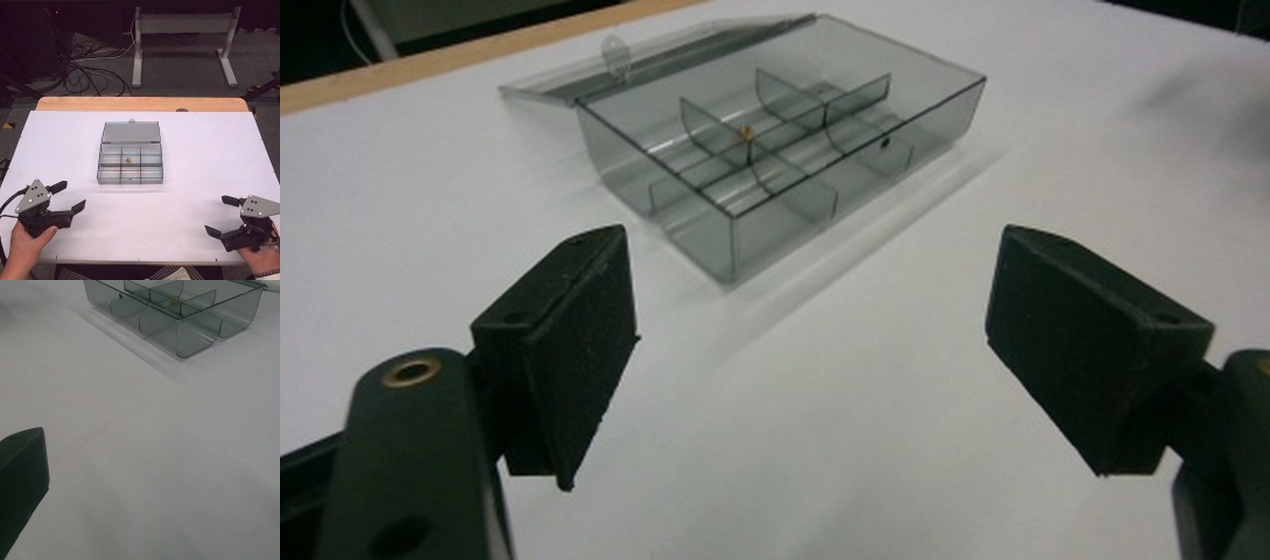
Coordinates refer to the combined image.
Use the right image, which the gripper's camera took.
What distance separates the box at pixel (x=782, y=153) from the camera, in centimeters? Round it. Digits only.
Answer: 29
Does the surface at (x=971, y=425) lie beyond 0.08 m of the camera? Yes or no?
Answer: Yes
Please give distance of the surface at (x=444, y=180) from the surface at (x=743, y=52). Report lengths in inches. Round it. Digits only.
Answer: 7
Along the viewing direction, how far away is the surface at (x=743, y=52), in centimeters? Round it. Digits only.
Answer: 31
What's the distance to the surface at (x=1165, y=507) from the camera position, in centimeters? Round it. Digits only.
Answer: 16
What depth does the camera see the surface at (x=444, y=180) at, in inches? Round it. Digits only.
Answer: 11
